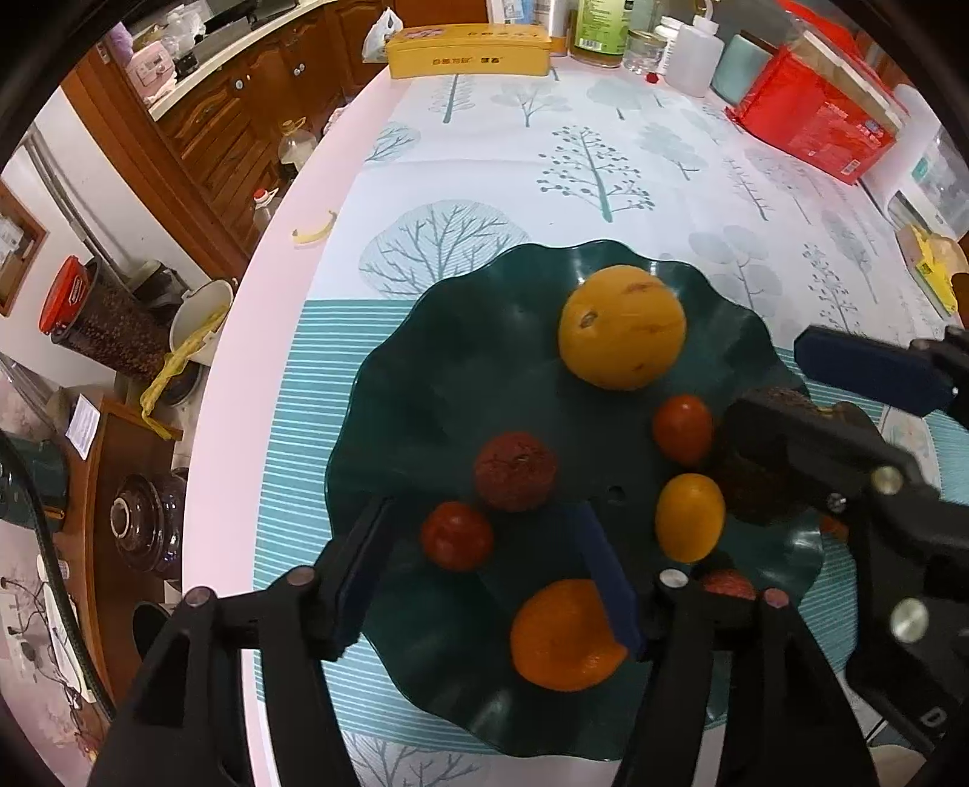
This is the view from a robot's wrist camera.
6 centimeters: is the dark red round tomato at (x=455, y=534) wider than that?
A: No
B: Yes
Answer:
A
Which would the camera see as farther away: the yellow round fruit at (x=624, y=323) or the dark green scalloped plate at (x=472, y=367)?
A: the dark green scalloped plate
B: the yellow round fruit
Answer:
A
Which is the closer of the two, the dark red round tomato at (x=455, y=534) or the small orange fruit at (x=563, y=643)?
A: the dark red round tomato
B: the small orange fruit
Answer:
B
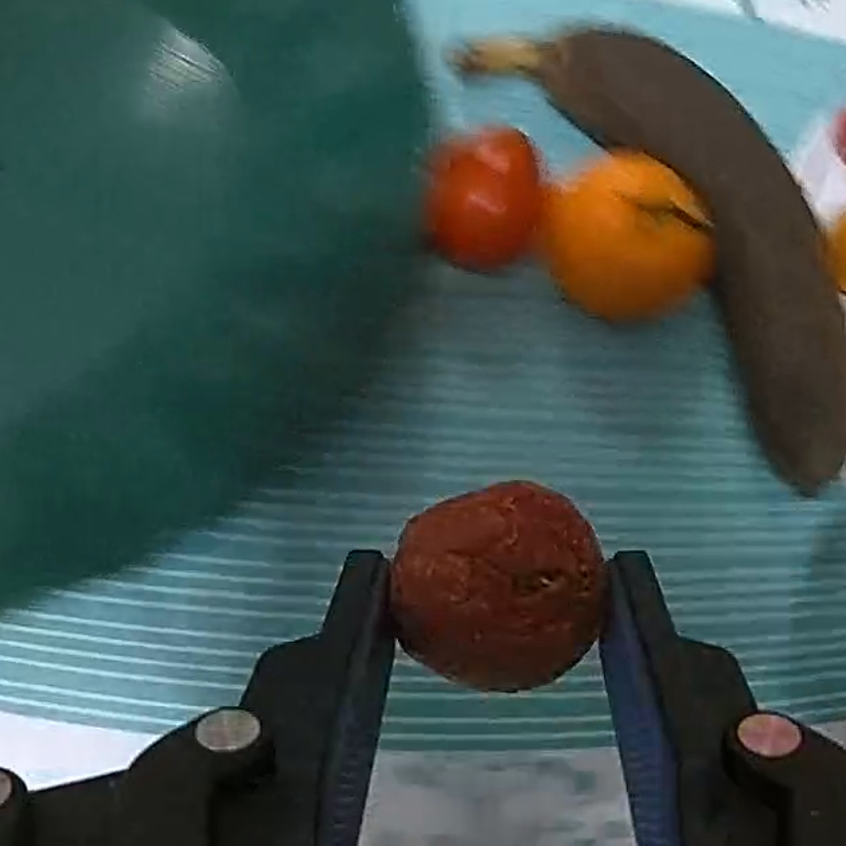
9 centimeters: is the orange at (x=626, y=238) wider than that?
A: No
B: Yes
Answer:
A
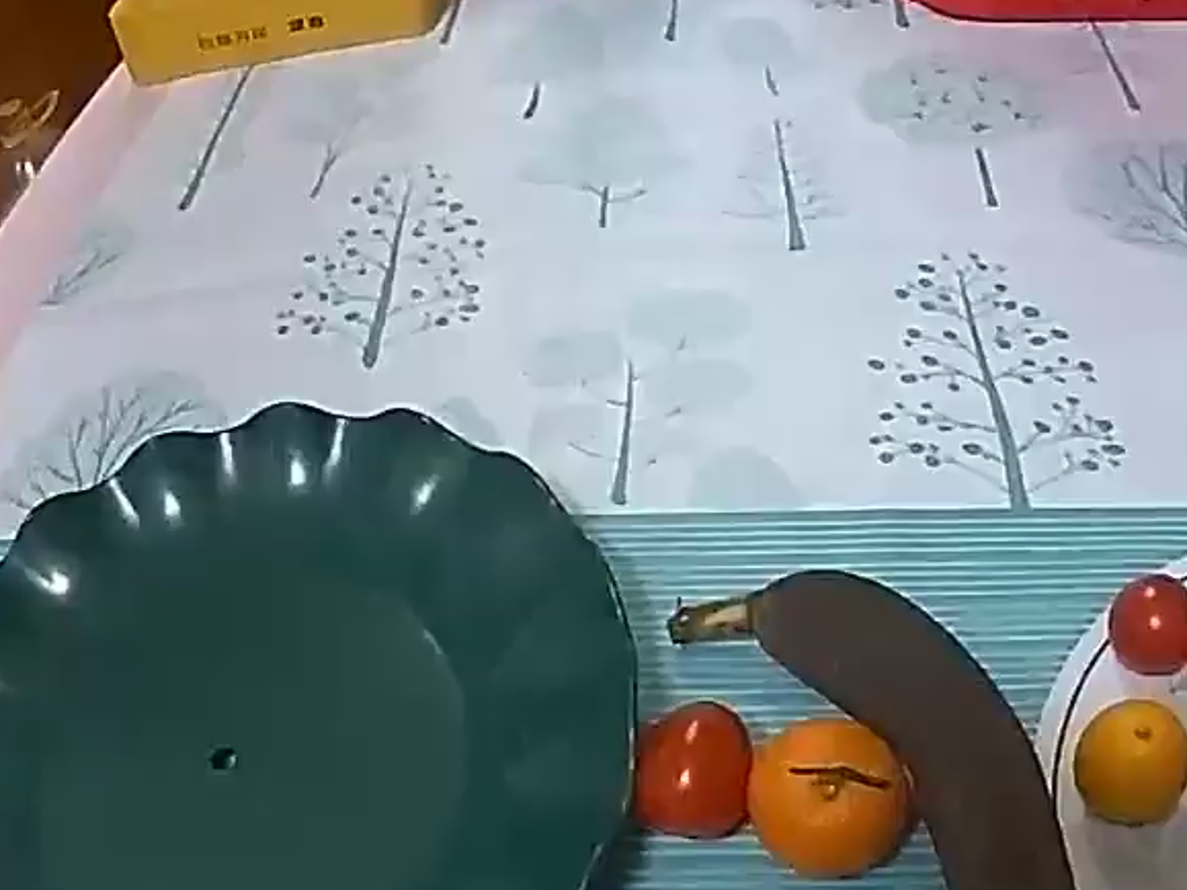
7 centimeters: is the small orange at (x=825, y=784) wider than that?
A: Yes
B: No
Answer:
B
